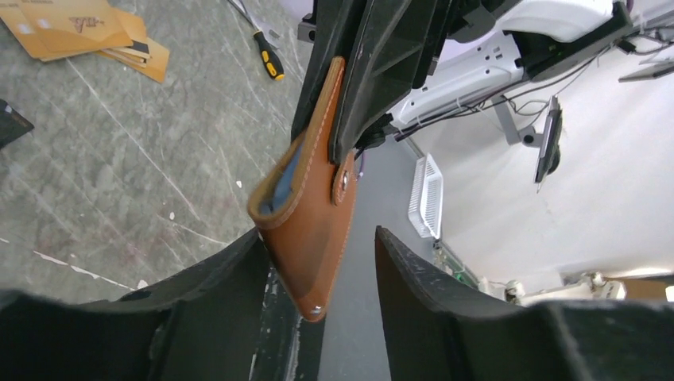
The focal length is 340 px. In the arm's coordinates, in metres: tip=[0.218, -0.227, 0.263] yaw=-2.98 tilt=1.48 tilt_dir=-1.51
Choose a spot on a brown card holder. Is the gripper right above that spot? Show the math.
Brown card holder: at (305, 226)
Going straight down, the gripper lands at: (322, 232)
Offset right in the image ≈ -0.024 m
Offset up in the image ≈ -0.010 m
Image right, in the arm's axes = (cos(yaw), sin(yaw)) = (cos(-2.98), sin(-2.98)) = (-0.987, -0.161)
Image up, in the arm's axes = (-sin(yaw), cos(yaw)) = (0.161, -0.987)
Move = offset right × image right + offset up × image up = -0.024 × (-0.987, -0.161) + (-0.010) × (0.161, -0.987) = (0.022, 0.014) m
New position = tip + move = (0.218, -0.227) + (0.022, 0.014) = (0.240, -0.213) m
Length of the move = √(0.022² + 0.014²) = 0.026 m
Lined up (within 0.02 m)? 0.026 ≥ 0.02, so no
